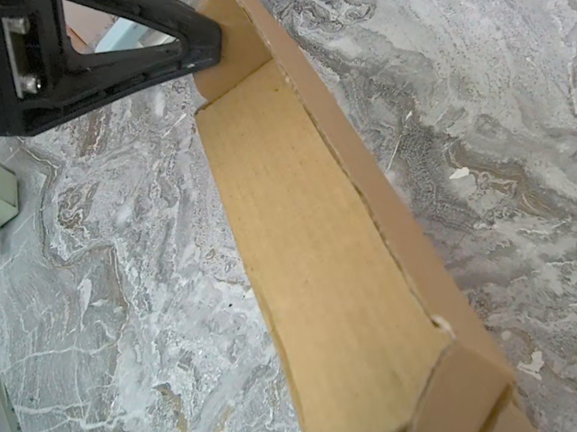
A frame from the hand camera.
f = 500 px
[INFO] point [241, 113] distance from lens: 0.214 metres
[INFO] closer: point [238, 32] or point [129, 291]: point [238, 32]
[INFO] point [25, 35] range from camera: 0.187 metres
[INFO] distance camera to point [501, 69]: 0.342 metres
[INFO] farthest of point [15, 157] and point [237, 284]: point [15, 157]
